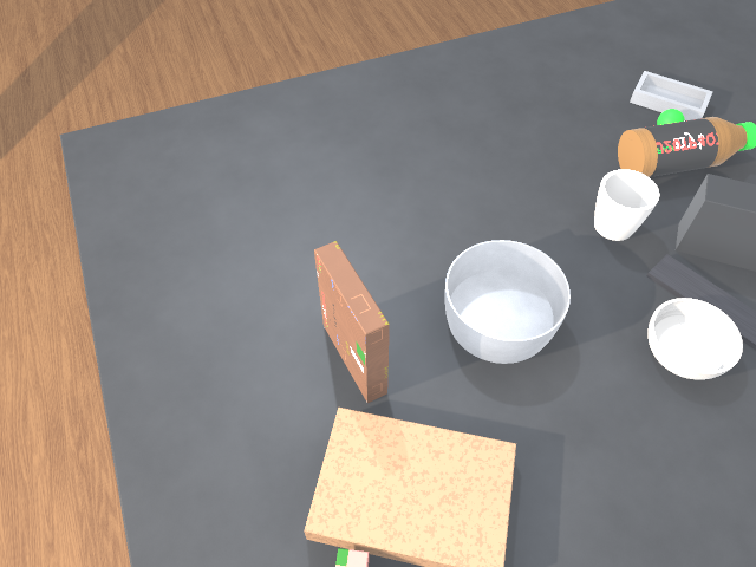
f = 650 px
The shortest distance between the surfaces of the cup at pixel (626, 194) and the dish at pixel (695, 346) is 87 mm.
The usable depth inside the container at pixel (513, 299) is 41 mm.
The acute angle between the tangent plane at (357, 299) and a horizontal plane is 0 deg.
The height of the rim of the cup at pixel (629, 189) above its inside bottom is 51 mm.
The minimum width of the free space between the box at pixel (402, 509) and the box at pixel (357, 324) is 19 mm.
